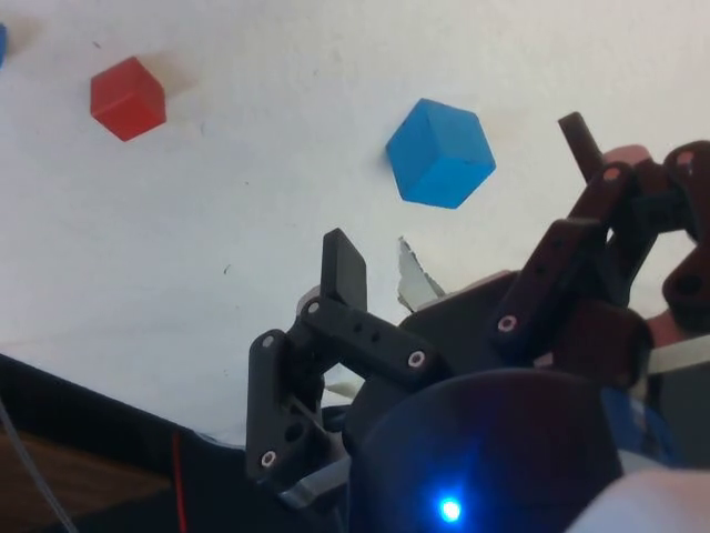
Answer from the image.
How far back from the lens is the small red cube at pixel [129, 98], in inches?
14.5 inches
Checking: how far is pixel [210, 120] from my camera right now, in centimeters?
43.3 centimeters
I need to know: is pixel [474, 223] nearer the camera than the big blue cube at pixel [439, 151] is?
no
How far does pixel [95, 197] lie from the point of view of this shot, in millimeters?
472 millimeters
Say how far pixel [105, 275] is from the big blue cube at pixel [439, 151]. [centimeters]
29.7 centimeters
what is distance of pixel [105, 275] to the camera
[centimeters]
55.6 centimeters
